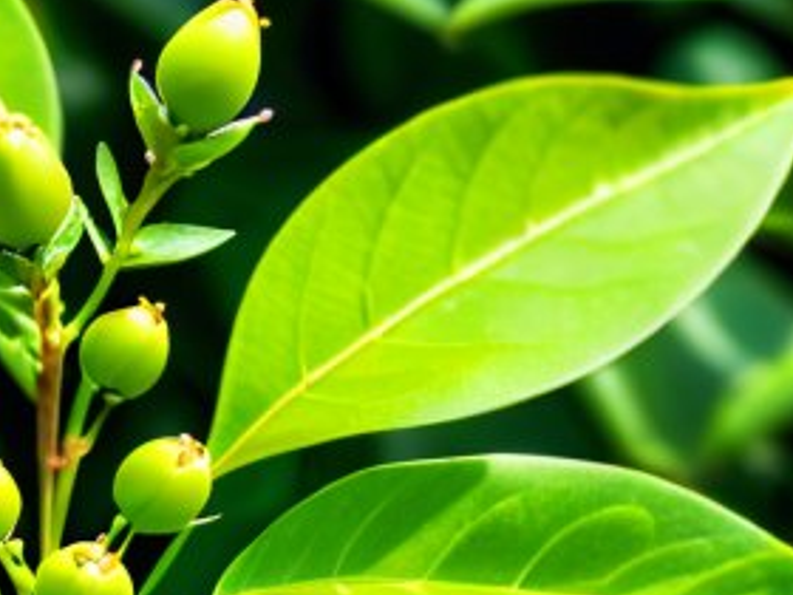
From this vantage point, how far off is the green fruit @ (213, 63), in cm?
38.4 centimetres
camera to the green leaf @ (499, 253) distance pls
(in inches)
16.3 inches
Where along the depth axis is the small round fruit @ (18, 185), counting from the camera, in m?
0.381 metres
